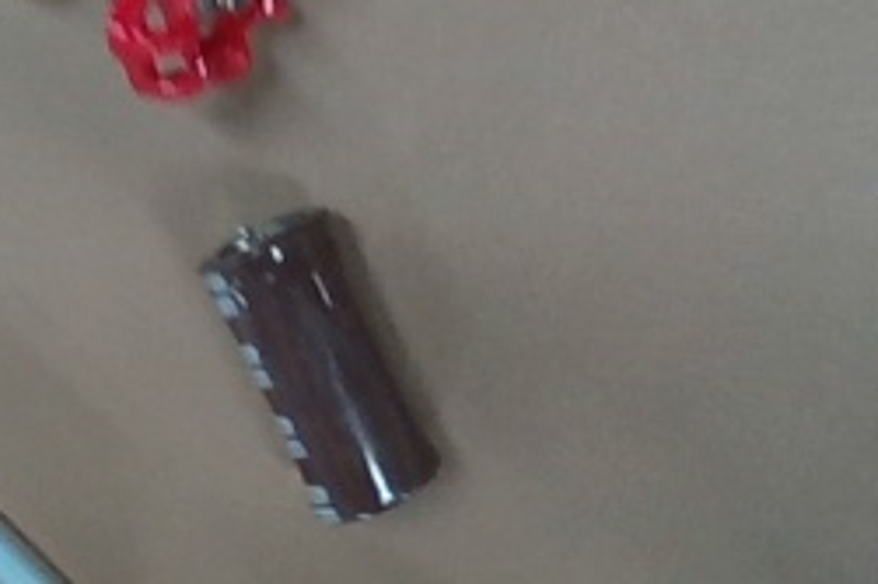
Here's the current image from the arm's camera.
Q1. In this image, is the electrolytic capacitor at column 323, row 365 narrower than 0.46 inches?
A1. no

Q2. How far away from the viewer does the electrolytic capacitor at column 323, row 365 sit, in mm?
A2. It's roughly 281 millimetres from the lens.

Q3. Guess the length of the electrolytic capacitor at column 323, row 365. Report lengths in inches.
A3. Estimated 2.6 inches.

